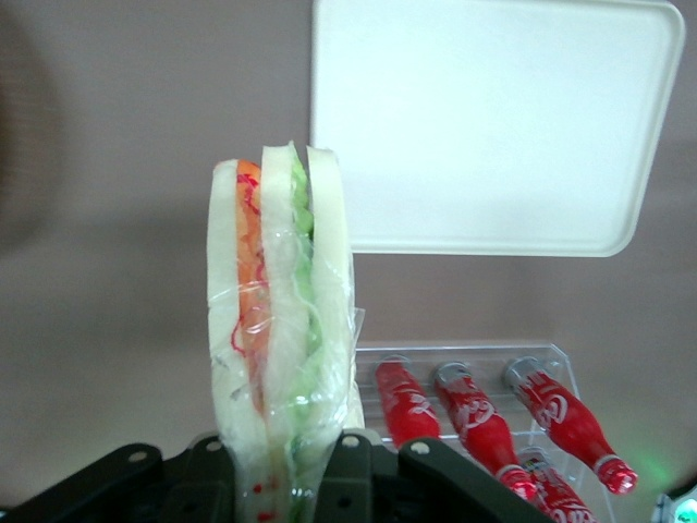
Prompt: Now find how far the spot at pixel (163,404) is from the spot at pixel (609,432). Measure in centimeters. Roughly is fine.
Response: Approximately 60 cm.

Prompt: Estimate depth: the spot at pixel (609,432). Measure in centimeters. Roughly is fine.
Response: 59 cm from the camera.

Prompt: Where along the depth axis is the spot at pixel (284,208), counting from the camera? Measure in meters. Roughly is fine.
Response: It's about 0.14 m away.

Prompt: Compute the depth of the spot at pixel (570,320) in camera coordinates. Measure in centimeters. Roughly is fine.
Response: 53 cm, roughly.

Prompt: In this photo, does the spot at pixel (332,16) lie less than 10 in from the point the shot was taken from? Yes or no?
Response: no

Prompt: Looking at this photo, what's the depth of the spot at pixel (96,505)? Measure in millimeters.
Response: Roughly 94 mm.

